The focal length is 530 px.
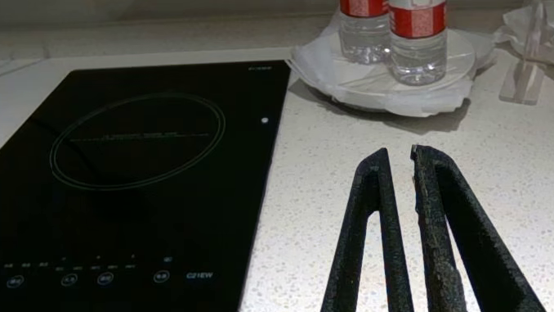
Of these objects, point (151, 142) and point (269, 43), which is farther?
point (269, 43)

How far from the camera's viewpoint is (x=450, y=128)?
1.821 ft

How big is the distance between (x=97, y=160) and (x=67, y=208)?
0.241 feet

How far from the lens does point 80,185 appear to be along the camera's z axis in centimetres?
55.7

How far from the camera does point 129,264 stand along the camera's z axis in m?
0.458

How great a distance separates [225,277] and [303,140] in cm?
19.7

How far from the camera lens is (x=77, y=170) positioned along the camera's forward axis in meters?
0.580

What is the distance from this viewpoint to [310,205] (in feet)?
1.596

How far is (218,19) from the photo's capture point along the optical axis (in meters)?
0.779

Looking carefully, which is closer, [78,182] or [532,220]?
[532,220]

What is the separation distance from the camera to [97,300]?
0.430m

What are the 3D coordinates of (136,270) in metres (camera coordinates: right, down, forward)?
(-0.112, 0.094, 0.449)

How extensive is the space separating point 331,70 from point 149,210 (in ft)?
0.857

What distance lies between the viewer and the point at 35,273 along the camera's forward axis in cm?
46.7

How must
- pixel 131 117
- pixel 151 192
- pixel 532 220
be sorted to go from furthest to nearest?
pixel 131 117 > pixel 151 192 > pixel 532 220

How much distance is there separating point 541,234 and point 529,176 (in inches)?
3.10

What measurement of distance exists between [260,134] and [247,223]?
0.460 ft

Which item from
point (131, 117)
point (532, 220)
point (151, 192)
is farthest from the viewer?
point (131, 117)

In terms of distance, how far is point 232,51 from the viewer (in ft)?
2.507

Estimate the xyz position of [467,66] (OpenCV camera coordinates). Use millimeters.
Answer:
(219, -103, 585)

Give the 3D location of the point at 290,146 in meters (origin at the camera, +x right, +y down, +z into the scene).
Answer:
(0.015, -0.009, 0.568)

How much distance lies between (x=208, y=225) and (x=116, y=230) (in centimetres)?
8.3

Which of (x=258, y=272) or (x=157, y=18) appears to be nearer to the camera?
(x=258, y=272)
